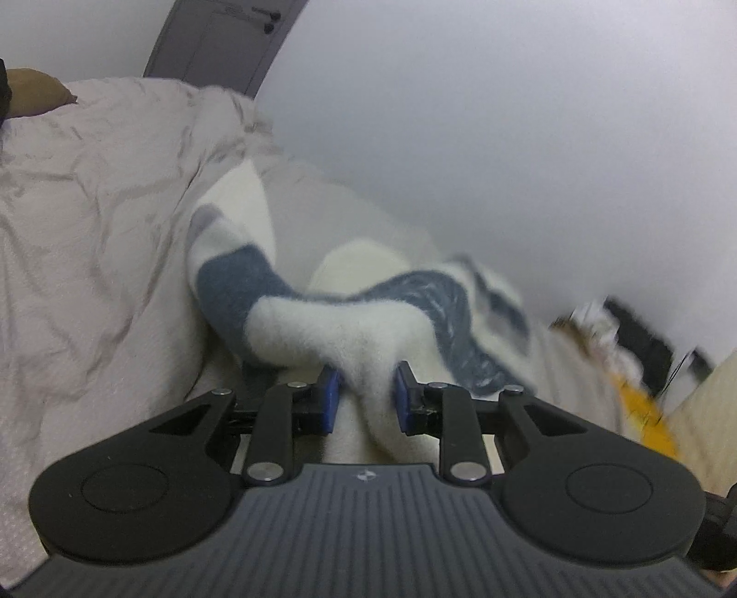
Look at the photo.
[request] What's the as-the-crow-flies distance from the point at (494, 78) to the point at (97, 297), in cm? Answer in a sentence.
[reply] The distance separating the point at (494, 78) and the point at (97, 297) is roughly 135.4 centimeters.
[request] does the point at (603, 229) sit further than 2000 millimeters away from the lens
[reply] No.
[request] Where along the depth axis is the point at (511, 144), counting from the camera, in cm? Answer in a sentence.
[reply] The point at (511, 144) is at a depth of 114.6 centimeters.
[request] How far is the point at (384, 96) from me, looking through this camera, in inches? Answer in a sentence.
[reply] The point at (384, 96) has a depth from the camera of 45.9 inches.
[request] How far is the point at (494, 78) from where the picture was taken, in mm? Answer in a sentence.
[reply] The distance between the lens and the point at (494, 78) is 1047 millimeters.
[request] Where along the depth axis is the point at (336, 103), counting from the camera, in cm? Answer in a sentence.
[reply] The depth of the point at (336, 103) is 122.3 centimeters.
